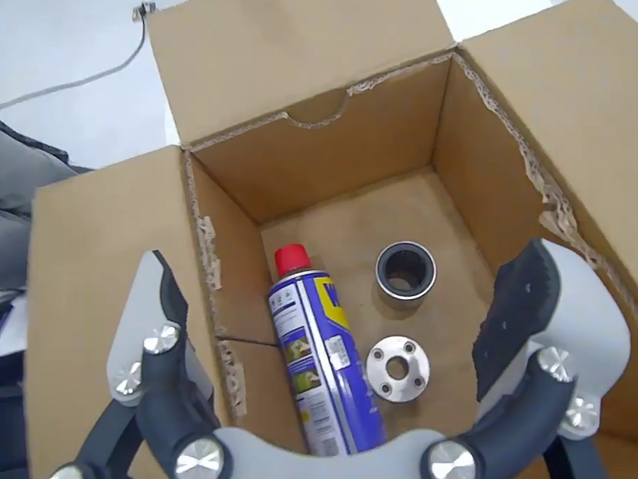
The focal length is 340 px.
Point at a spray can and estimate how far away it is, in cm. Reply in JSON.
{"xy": [341, 419], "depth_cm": 25.0}
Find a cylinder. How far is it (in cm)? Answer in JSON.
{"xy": [406, 267], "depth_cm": 32.2}
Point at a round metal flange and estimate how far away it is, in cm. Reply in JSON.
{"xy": [400, 349], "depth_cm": 30.0}
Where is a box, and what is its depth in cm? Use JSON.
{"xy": [348, 132], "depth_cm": 29.6}
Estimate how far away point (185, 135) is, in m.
0.26
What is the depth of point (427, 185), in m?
0.38
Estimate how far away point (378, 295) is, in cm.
34.3
